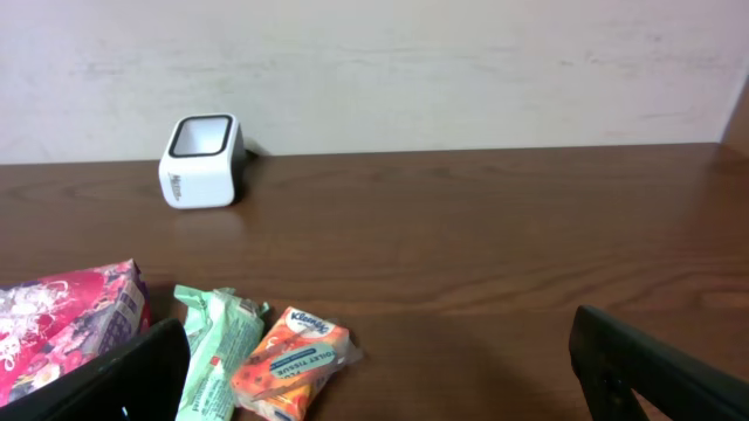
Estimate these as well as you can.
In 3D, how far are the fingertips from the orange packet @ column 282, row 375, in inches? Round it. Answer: Looks like 6 in.
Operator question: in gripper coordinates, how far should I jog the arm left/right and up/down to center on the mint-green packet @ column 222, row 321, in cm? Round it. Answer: You'd move 11 cm to the left and 11 cm down.
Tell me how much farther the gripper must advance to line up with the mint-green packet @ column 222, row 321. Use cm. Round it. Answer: 14 cm along the approach axis.
